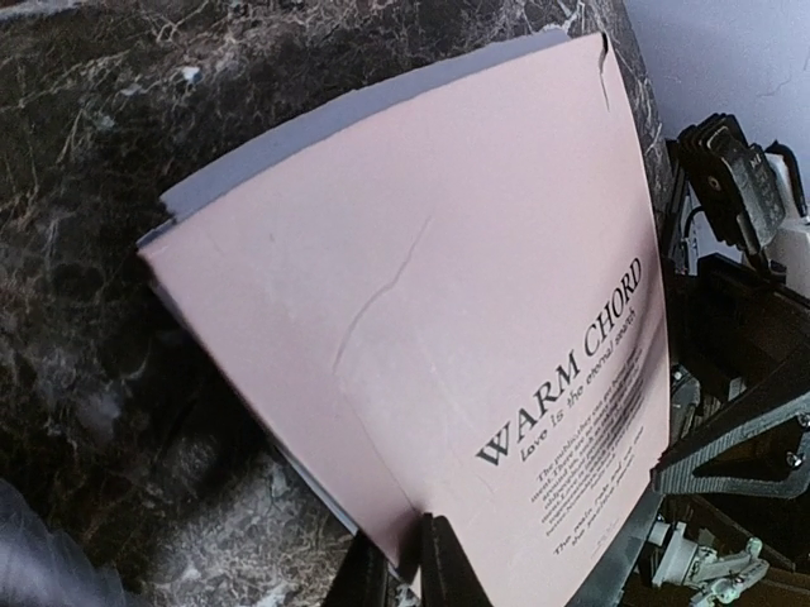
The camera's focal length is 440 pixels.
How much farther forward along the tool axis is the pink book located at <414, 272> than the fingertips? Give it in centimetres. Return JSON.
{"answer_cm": 1.2}
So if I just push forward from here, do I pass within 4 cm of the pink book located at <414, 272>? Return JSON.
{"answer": false}
